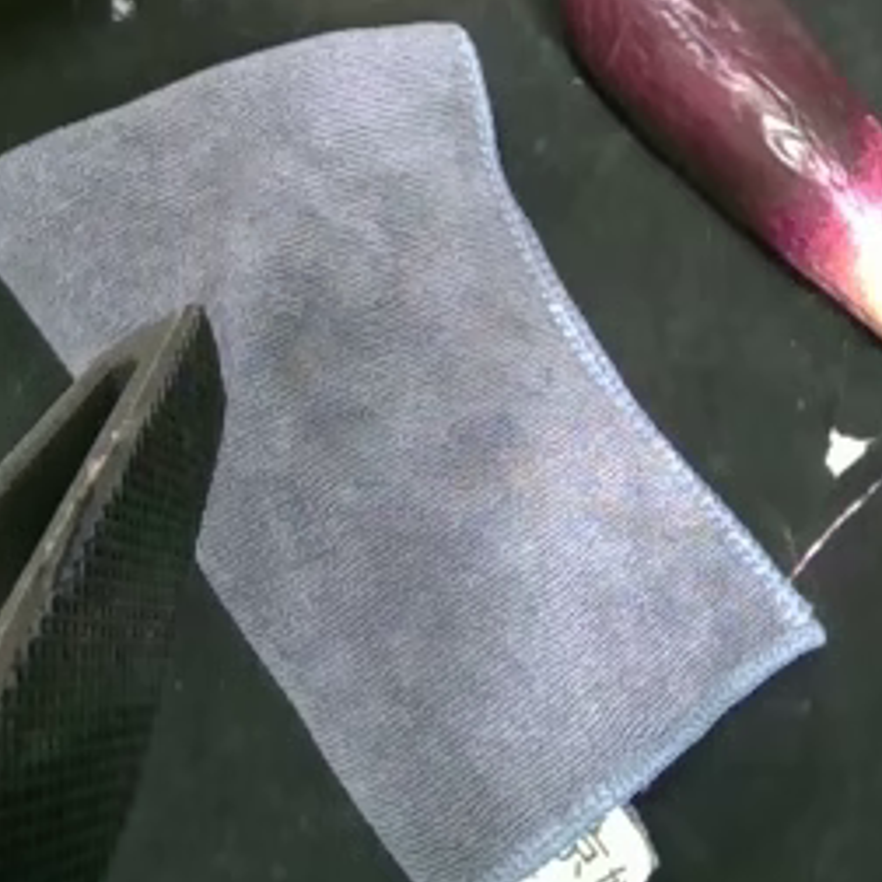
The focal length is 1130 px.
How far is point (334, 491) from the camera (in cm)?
21.7
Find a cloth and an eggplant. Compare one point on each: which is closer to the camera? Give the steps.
Cloth: at (509, 600), depth ≈ 22.3 cm
Eggplant: at (694, 50), depth ≈ 26.8 cm
Depths: 22.3 < 26.8
Answer: cloth
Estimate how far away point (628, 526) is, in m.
0.24
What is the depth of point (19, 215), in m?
0.22
